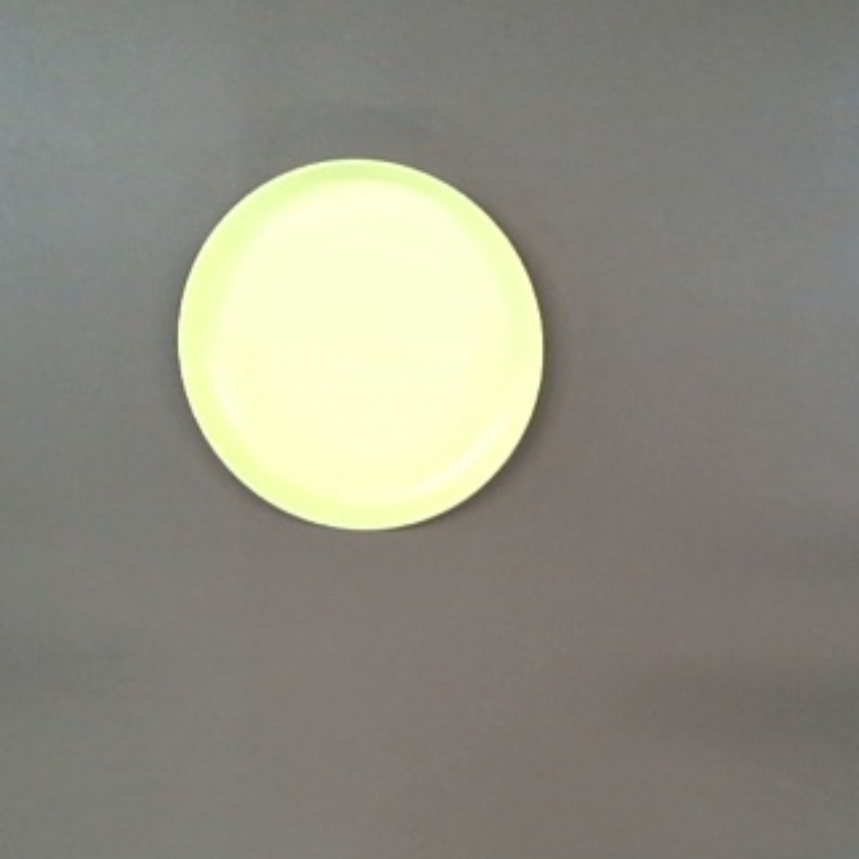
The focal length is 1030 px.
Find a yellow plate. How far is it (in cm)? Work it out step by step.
Position in the image: (363, 328)
Edge pixels: (360, 160), (360, 527)
Apparent span = 527 - 160 = 367 px
Actual span: about 18.6 cm
Depth = focal length * actual span / apparent span = 1030 * 18.6 / 367 = 52.2 cm
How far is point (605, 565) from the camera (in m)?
0.568
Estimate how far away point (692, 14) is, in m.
0.496
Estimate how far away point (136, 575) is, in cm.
57.1
